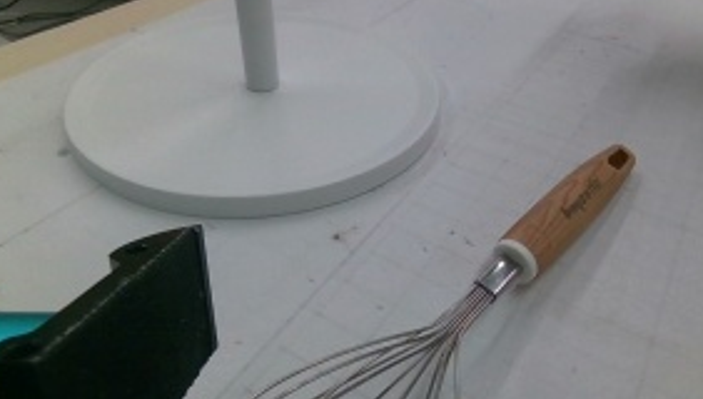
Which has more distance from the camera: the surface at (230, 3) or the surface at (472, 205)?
It would be the surface at (230, 3).
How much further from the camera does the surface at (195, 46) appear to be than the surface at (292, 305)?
Approximately 15 cm.
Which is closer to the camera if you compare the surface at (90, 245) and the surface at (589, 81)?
That's the surface at (90, 245).
